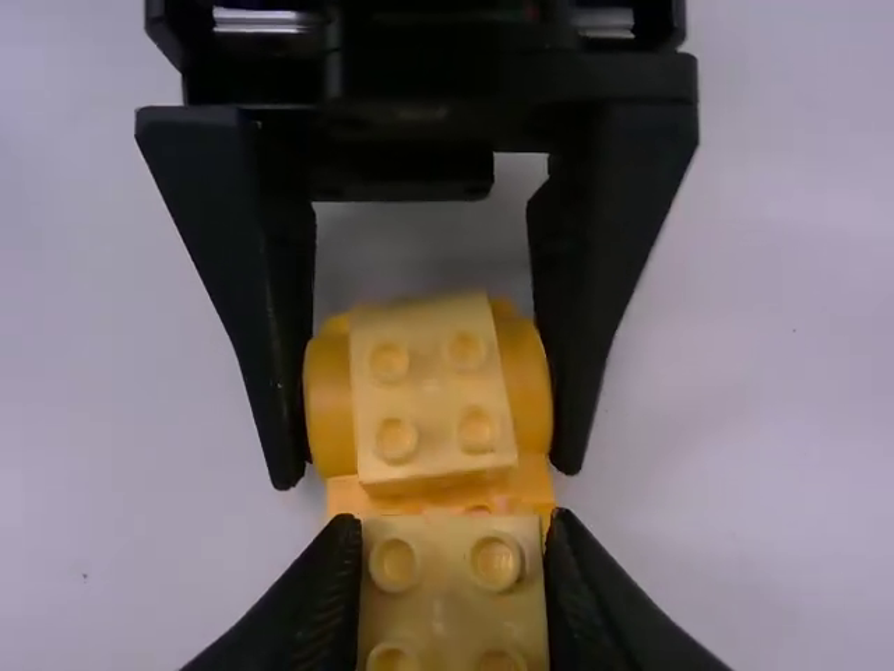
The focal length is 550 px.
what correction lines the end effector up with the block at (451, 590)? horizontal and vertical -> Left: 0.0in; down: 0.1in
